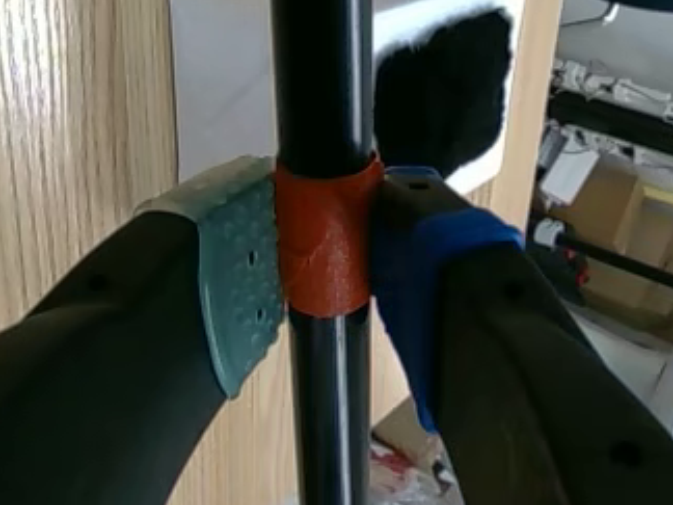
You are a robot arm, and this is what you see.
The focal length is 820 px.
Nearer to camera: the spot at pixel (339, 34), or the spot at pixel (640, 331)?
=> The spot at pixel (339, 34).
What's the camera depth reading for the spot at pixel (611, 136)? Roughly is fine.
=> Approximately 187 centimeters.
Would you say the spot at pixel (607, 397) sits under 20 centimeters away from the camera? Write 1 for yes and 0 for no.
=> 1
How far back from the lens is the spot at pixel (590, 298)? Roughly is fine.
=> Approximately 249 centimeters.
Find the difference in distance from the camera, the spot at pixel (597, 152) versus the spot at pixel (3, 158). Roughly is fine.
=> Approximately 178 centimeters.
